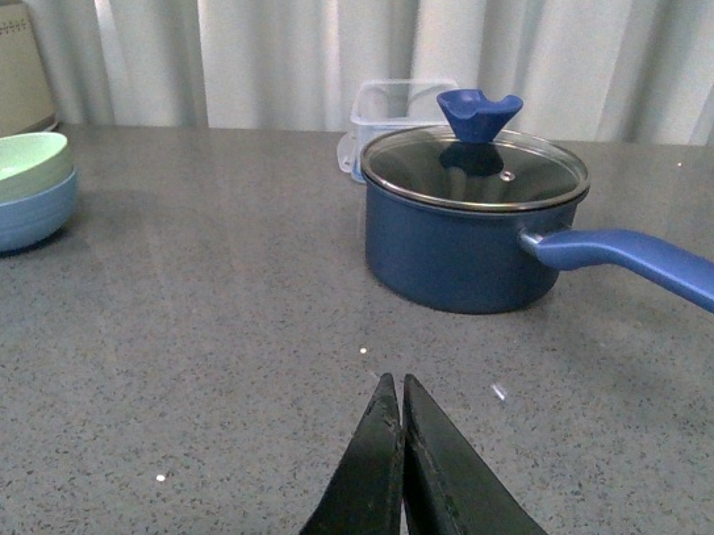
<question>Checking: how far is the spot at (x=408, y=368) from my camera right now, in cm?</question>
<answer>Approximately 33.4 cm.</answer>
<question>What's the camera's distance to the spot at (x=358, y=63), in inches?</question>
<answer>Approximately 28.5 in.</answer>
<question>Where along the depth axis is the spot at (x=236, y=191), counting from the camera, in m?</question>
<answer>Approximately 0.578 m.</answer>
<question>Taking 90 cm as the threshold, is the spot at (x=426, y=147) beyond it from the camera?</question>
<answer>No.</answer>
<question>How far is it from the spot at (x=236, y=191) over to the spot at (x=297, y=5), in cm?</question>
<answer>Approximately 30.9 cm.</answer>
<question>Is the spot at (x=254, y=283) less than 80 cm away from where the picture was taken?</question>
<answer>Yes.</answer>
